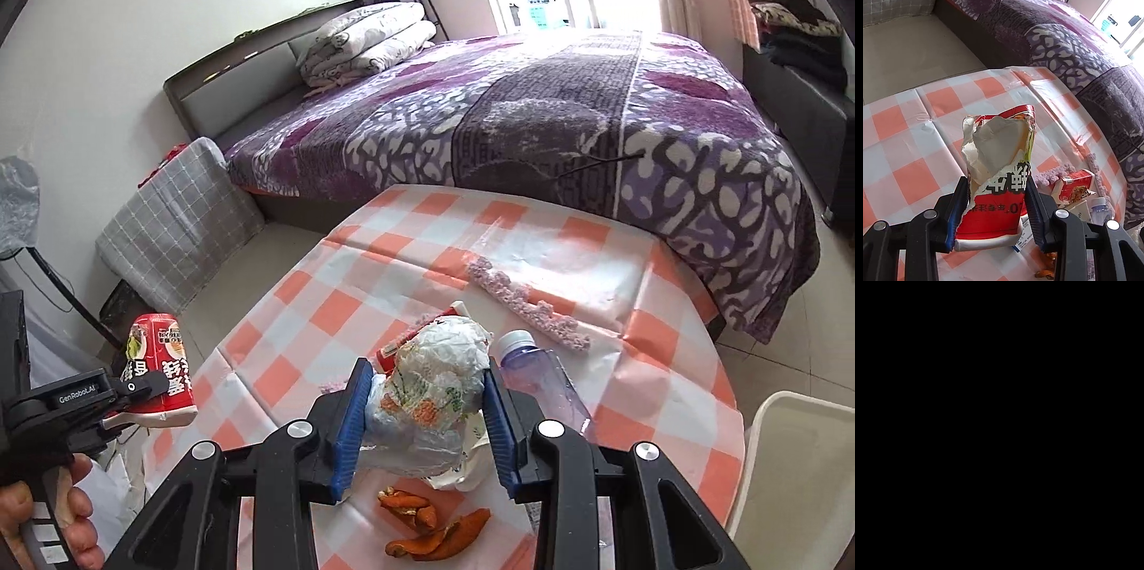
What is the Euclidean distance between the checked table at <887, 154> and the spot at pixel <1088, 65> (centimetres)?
61.8 cm
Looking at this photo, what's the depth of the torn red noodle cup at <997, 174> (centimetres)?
10.1 cm
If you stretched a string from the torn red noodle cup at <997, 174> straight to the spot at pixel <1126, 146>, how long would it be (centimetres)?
54.5 cm
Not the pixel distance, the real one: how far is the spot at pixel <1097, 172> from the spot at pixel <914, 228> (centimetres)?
39.9 cm
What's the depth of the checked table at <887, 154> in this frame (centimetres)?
23.0 cm
